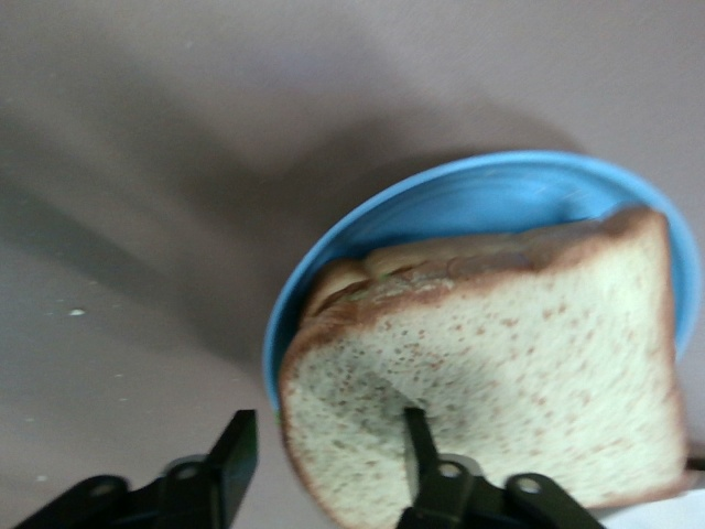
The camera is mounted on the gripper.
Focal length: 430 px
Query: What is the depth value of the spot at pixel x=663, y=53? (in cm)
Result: around 16 cm
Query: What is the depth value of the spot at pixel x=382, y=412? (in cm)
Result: around 15 cm
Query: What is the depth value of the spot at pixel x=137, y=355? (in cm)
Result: around 21 cm
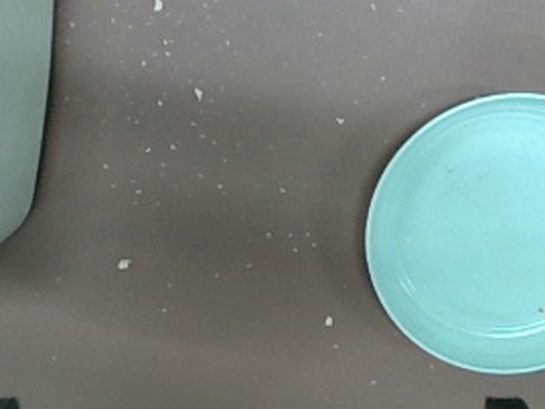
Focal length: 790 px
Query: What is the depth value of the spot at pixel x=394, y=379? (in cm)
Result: around 59 cm
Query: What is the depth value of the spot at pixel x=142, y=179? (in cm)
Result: around 55 cm
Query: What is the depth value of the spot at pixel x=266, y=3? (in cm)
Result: around 52 cm
